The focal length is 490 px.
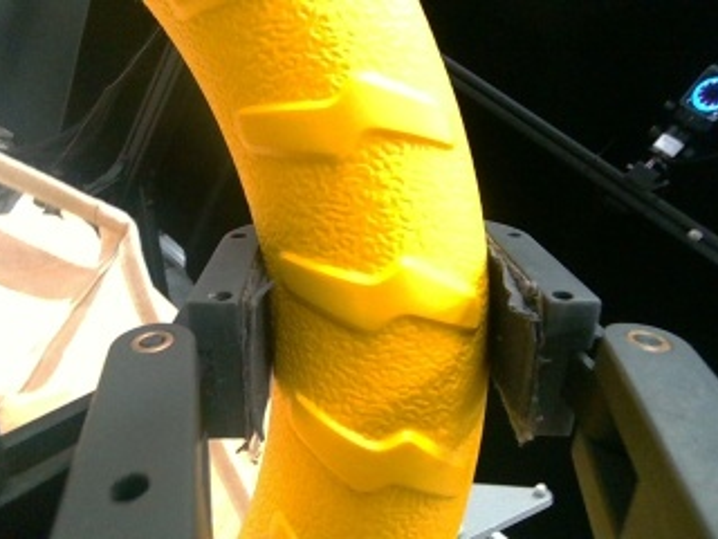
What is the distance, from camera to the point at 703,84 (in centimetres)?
86.5

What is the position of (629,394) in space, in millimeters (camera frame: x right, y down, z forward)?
(35, 16, 65)

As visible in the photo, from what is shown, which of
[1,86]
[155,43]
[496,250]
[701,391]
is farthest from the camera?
[1,86]

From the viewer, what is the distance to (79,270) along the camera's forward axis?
0.222m

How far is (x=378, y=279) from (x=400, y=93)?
3.0 centimetres

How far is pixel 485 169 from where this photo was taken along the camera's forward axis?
41.54 inches

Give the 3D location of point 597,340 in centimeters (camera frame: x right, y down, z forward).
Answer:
(3.8, 1.1, 8.0)

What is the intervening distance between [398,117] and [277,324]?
0.042m

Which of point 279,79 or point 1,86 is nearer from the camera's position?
point 279,79

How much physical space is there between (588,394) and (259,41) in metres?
0.075

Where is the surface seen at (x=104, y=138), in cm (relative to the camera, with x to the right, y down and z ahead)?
(-81.2, -41.8, 151.5)

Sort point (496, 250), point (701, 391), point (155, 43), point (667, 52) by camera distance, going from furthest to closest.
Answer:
point (155, 43), point (667, 52), point (496, 250), point (701, 391)

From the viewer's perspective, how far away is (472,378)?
3.52 inches

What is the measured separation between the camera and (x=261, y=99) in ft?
0.258

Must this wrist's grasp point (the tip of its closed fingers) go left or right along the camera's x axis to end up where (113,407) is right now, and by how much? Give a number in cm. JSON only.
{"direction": "left", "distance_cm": 3.2}

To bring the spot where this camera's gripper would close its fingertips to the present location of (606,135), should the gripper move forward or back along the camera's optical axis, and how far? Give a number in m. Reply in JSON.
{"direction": "forward", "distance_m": 0.856}

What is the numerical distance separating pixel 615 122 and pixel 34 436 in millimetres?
1082

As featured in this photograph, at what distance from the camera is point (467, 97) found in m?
1.030

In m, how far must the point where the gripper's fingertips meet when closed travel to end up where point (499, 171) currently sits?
1.002

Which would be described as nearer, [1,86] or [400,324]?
[400,324]

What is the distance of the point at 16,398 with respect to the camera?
303 millimetres

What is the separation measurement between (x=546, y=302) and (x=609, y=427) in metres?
0.020

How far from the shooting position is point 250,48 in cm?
7.6

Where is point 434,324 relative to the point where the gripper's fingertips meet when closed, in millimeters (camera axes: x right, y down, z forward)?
(12, 14, -25)

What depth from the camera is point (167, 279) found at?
1.432m

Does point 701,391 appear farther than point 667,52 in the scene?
No
